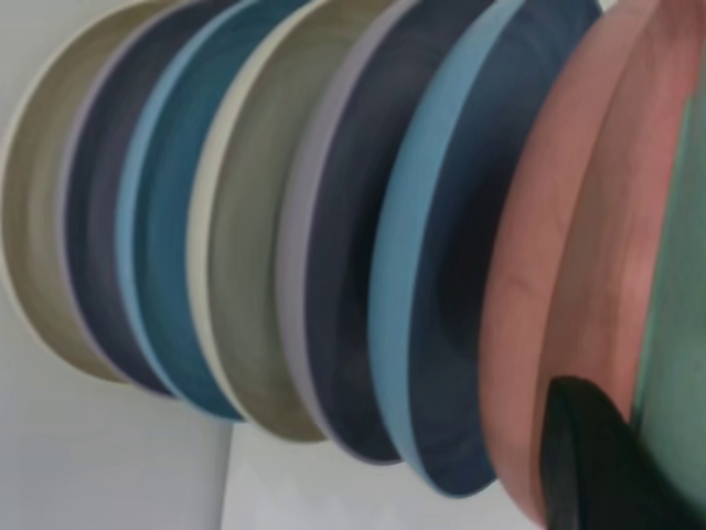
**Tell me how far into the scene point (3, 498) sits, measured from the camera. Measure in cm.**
57.5 cm.

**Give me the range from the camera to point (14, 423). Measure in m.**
0.580 m.

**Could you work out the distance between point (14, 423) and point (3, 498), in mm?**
63 mm.

